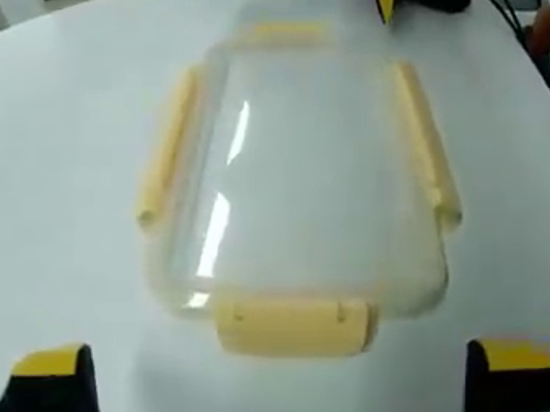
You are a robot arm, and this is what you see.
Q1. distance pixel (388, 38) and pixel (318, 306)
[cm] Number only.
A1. 22.3

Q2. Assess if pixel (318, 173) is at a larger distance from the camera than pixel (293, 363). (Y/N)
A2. Y.

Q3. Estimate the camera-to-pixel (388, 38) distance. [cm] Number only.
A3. 24.7

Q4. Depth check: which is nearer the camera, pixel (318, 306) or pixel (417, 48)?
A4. pixel (318, 306)

